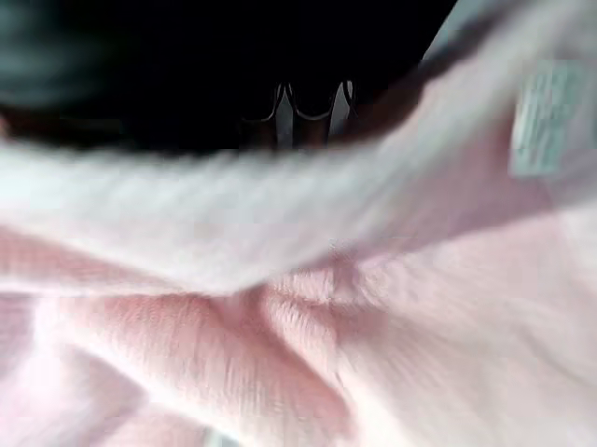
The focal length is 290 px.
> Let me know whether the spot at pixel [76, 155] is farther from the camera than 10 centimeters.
no
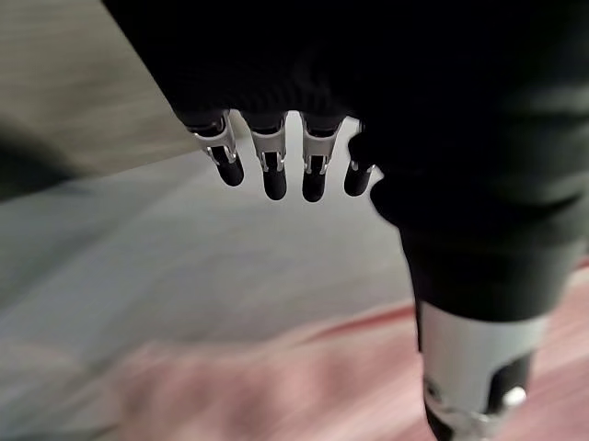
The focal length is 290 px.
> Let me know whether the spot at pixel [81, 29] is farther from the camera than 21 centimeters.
no
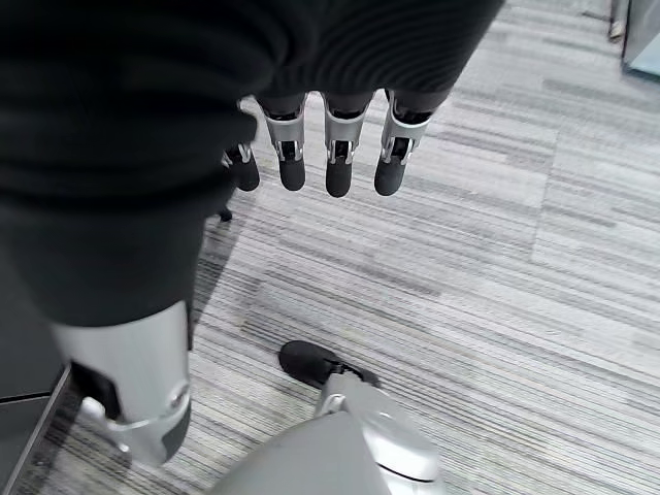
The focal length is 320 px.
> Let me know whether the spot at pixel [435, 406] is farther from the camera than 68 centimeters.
no
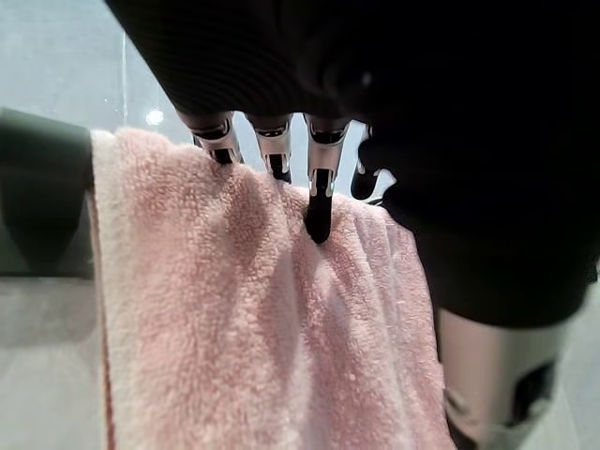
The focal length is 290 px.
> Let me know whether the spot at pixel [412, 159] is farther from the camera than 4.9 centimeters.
yes
